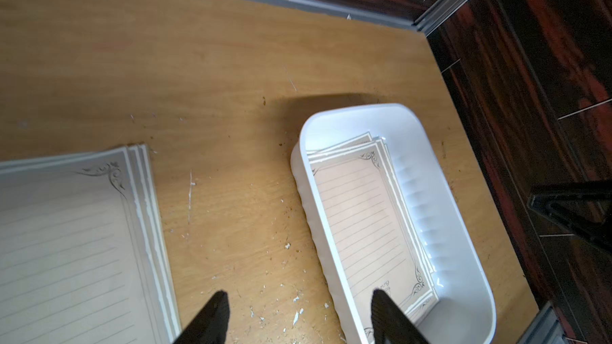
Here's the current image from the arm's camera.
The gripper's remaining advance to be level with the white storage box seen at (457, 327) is 6 inches.
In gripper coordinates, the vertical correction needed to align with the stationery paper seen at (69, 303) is 4 inches down.
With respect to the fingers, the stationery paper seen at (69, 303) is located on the left.
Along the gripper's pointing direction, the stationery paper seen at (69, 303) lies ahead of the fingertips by 3 inches.
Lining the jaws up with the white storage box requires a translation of 10 inches right and 10 inches down.
